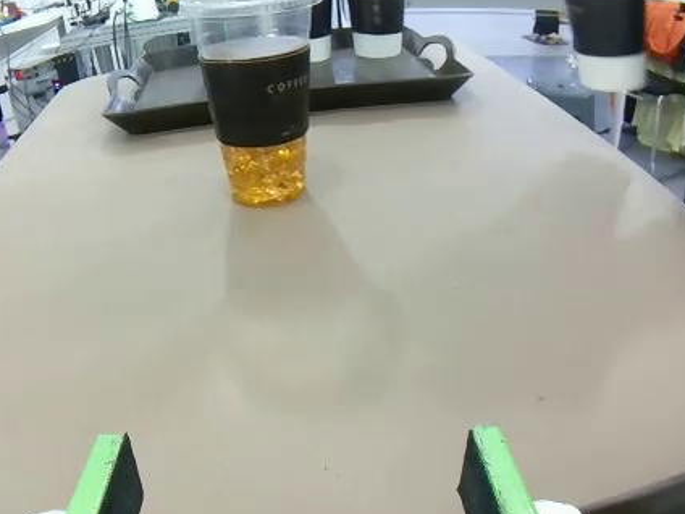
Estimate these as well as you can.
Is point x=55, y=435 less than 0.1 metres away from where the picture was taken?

no

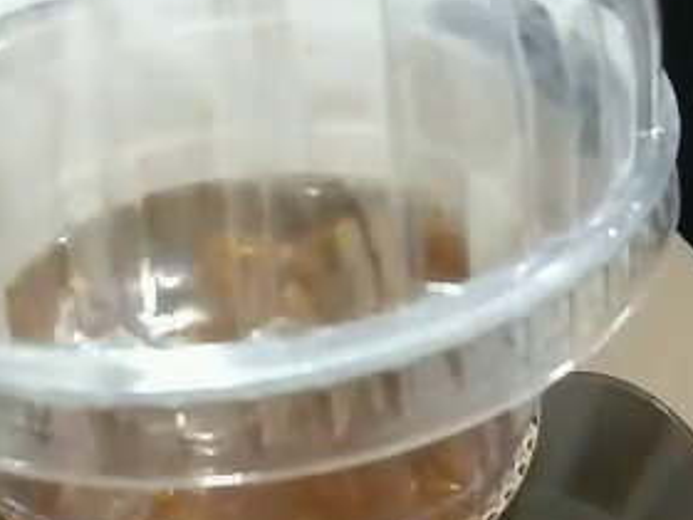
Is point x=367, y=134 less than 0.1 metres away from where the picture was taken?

yes

